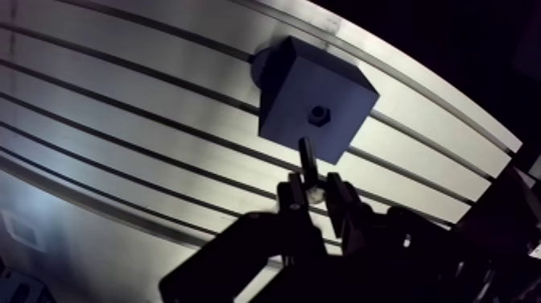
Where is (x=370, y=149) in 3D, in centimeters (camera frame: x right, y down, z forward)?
(12.8, -0.6, 33.8)

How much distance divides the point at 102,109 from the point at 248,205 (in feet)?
0.708

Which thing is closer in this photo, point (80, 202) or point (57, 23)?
point (57, 23)

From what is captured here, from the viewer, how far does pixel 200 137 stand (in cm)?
33.8

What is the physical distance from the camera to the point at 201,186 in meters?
0.378

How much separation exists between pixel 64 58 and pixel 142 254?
12.34 inches

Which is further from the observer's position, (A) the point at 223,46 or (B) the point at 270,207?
(B) the point at 270,207

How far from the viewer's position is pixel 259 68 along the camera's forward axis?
11.04 inches

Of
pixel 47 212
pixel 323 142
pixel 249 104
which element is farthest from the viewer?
pixel 47 212

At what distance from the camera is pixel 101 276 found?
50.3cm

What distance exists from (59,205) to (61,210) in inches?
0.41

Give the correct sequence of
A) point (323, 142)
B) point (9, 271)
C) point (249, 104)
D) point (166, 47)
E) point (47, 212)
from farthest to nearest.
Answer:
1. point (9, 271)
2. point (47, 212)
3. point (249, 104)
4. point (166, 47)
5. point (323, 142)

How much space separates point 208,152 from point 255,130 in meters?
0.061

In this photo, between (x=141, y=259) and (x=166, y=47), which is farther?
(x=141, y=259)

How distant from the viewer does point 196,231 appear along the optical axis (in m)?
0.428

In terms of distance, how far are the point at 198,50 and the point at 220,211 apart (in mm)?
213

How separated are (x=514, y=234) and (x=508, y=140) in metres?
1.792

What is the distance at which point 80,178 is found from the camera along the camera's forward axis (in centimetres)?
37.9

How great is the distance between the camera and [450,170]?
0.353 meters

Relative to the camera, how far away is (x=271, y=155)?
34.8cm

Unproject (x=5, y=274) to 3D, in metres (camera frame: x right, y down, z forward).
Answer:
(-0.626, 0.295, 0.528)

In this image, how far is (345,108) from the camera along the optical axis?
23.5cm

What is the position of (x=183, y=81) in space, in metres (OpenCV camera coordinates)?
(-0.078, -0.075, 0.306)
